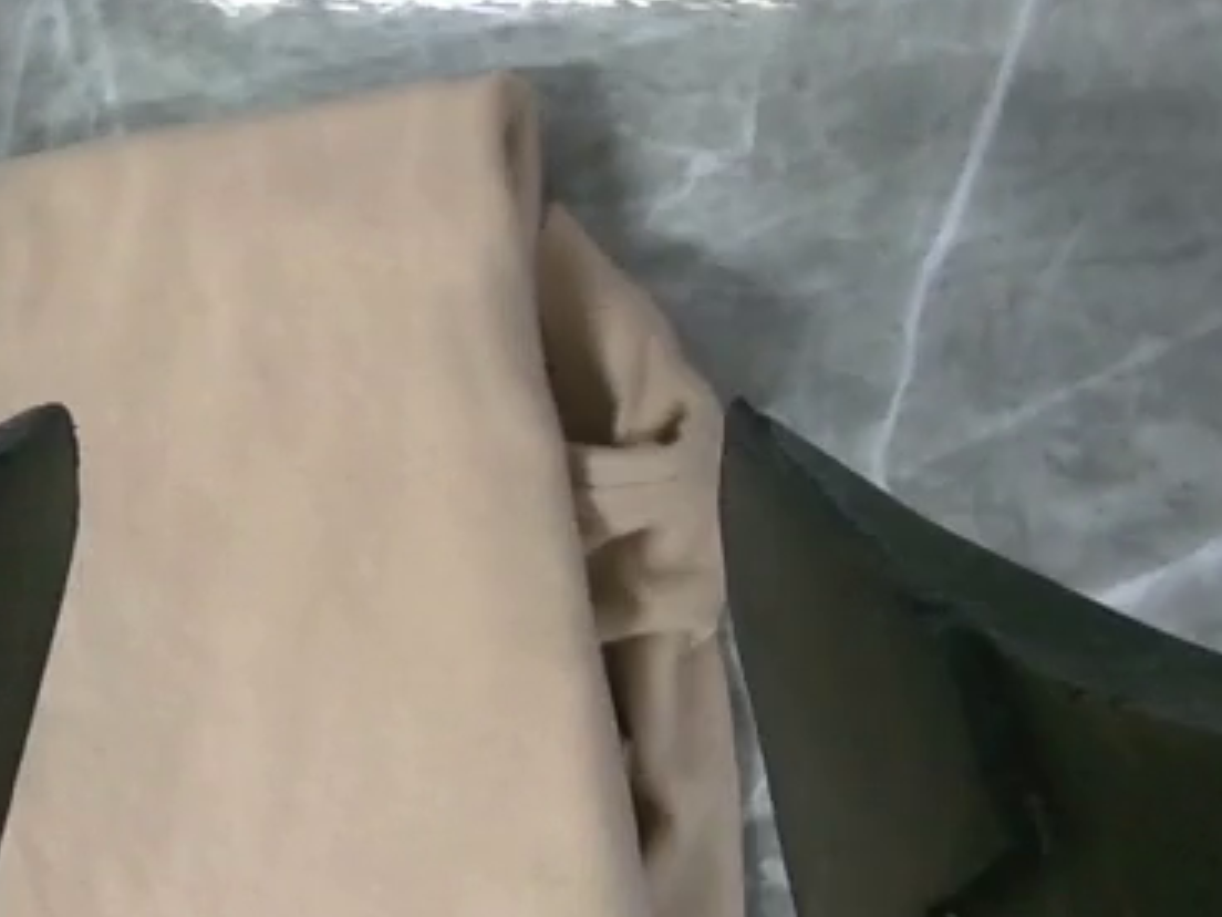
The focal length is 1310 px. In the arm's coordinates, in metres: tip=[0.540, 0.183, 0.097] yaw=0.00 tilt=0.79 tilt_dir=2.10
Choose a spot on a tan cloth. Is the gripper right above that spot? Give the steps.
Tan cloth: pixel (380, 795)
Where the gripper would land: (571, 328)
Offset right in the image: about -0.031 m
Offset up in the image: about -0.085 m
Image right, in the arm's axes = (cos(yaw), sin(yaw)) = (cos(0.00), sin(0.00)) = (1.000, 0.000)
Image up, in the arm's axes = (-sin(yaw), cos(yaw)) = (0.000, 1.000)
Move = offset right * image right + offset up * image up = -0.031 * (1.000, 0.000) + (-0.085) * (0.000, 1.000) = (-0.031, -0.085) m
Goal = tip + move = (0.540, 0.183) + (-0.031, -0.085) = (0.509, 0.098) m
Distance to move = sqrt((-0.031)^2 + (-0.085)^2) = 0.090 m
Lined up (within 0.02 m)? 0.090 >= 0.02, so no
